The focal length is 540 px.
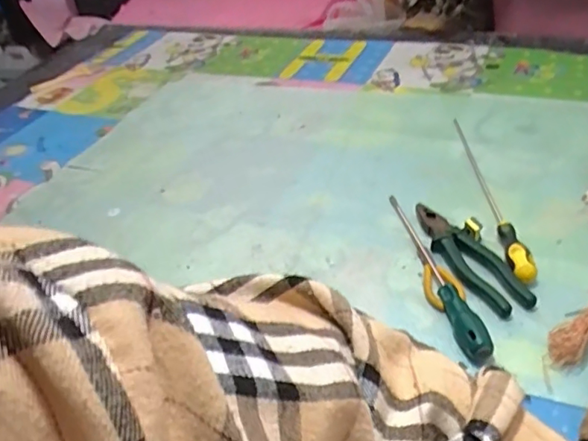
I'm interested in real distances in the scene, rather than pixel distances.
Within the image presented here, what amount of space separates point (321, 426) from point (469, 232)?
20.47 inches

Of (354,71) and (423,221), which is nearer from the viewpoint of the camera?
(423,221)

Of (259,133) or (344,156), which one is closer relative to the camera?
(344,156)

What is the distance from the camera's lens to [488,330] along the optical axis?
21.65 inches

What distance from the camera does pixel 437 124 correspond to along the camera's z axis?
2.961 feet

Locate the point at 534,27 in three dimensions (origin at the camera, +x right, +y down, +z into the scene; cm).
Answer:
(54.1, -43.3, 120.8)

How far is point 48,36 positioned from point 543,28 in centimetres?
121.4

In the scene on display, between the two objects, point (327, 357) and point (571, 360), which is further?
point (571, 360)

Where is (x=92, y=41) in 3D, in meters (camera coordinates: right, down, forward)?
(-0.482, -0.429, 1.289)

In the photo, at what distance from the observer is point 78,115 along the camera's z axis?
1.042 m

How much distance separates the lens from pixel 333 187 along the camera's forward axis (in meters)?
0.811

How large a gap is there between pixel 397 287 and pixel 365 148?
32.3 centimetres

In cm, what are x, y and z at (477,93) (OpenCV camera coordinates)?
(34.2, -23.7, 100.2)

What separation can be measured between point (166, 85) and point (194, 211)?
0.446 meters

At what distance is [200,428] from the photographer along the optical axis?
6.14 inches

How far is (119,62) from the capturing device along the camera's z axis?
1.245m

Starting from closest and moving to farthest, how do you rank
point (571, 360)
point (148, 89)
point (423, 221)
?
point (571, 360) < point (423, 221) < point (148, 89)

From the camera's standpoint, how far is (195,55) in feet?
4.294

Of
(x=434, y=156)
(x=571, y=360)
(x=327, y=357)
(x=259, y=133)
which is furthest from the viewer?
(x=259, y=133)

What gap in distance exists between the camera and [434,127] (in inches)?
35.29

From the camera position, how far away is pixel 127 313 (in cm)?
14.2

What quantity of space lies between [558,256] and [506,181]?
0.520ft

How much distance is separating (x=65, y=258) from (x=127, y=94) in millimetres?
1065
